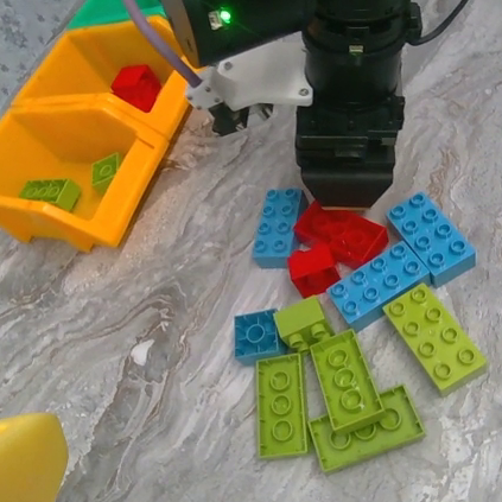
Prompt: Which way would a fan aimed from the light blue brick @ 275,242 at the lime green brick @ 450,357 push the air, right or left as seen by the camera?
Response: right

Prompt: To stop the light blue brick @ 275,242 from being pushed sideways into the studded blue brick @ 360,296, which side of the light blue brick @ 275,242 should a stopper go on, right or left, as the camera sees it?
Response: right

Prompt: If I flick the studded blue brick @ 360,296 sideways toward whichever left-or-right border of the image is farthest, does it go left or right?
Response: left

Prompt: If a horizontal line swept down the image from its top edge, which would it touch first, the light blue brick @ 275,242 or the lime green brick @ 450,357?
Response: the light blue brick

